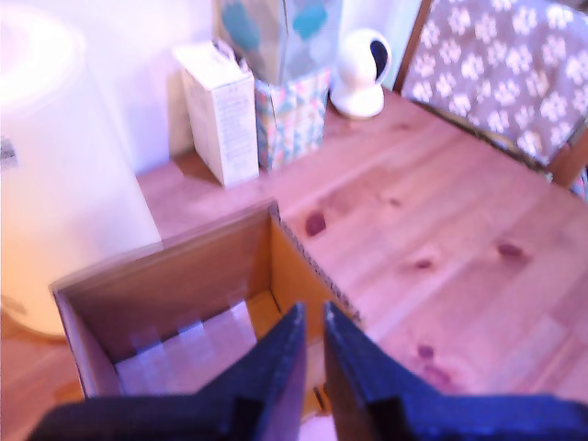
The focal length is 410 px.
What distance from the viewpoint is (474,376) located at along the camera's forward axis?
1.163 ft

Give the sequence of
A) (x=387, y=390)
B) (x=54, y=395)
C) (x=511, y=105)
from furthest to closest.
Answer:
(x=511, y=105) > (x=54, y=395) > (x=387, y=390)

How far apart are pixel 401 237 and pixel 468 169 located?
153mm

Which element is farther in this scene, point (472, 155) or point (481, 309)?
point (472, 155)

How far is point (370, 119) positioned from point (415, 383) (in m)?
0.550

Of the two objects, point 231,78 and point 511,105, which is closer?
point 231,78

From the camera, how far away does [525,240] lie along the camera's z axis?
17.88 inches

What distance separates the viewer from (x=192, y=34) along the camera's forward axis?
1.444 ft

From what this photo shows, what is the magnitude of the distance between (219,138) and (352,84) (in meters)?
0.234

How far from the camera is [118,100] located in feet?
1.436

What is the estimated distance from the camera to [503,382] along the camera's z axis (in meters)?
0.351

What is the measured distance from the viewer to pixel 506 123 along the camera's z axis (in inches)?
22.02

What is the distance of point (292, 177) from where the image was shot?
0.511 metres

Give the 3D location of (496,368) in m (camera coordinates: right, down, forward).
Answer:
(0.172, 0.125, 0.359)

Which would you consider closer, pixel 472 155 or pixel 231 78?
pixel 231 78

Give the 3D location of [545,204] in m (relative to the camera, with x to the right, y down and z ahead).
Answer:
(0.293, -0.023, 0.491)

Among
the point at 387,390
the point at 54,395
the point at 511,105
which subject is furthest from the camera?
the point at 511,105

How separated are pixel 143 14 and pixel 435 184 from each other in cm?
36.9

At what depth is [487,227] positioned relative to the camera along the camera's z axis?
465 mm

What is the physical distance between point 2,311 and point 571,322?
20.63 inches

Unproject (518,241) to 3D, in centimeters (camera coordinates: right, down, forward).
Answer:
(24.1, 1.9, 45.3)

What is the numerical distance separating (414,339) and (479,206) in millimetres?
198

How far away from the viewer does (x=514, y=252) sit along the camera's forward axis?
0.443m
